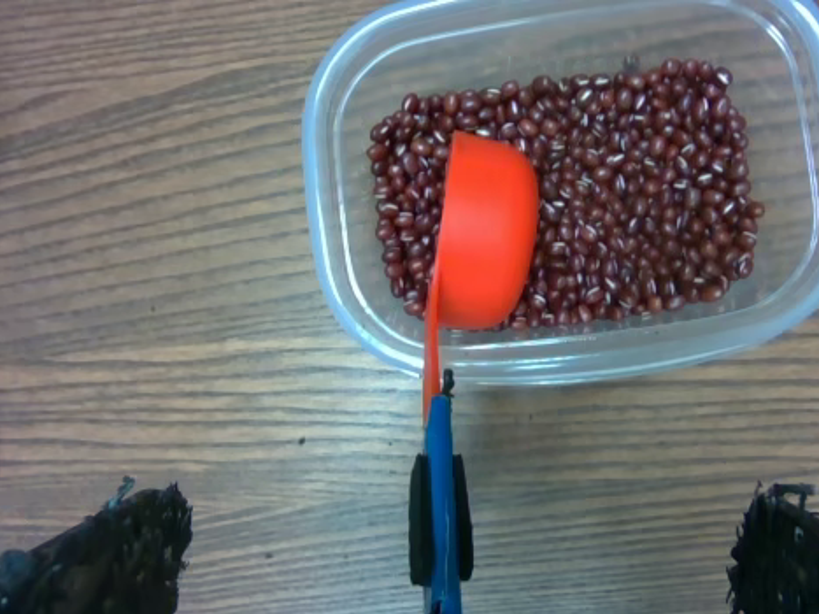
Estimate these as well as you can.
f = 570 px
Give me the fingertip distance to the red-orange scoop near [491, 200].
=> 95 mm.
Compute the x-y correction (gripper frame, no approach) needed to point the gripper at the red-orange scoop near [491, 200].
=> 6 mm to the right, 33 mm up.
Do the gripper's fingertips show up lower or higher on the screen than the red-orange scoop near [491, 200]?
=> Lower.
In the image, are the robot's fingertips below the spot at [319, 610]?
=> No.
